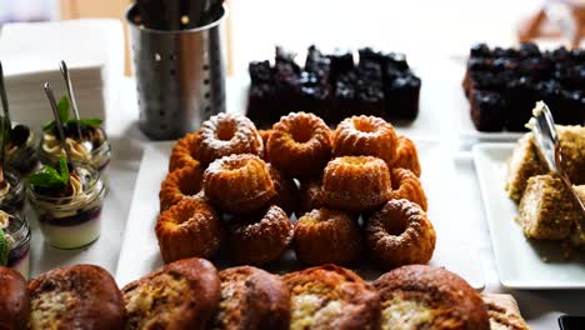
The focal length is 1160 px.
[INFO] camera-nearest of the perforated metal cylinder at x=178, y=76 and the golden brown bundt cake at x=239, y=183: the golden brown bundt cake
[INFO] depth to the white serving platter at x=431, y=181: 120.8 cm
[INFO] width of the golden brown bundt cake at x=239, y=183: 6.4 cm
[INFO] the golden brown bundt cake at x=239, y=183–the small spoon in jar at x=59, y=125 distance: 19.5 cm
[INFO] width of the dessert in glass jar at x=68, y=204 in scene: 6.8 cm
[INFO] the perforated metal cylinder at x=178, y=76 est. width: 11.8 cm
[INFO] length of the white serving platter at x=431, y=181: 33.1 cm
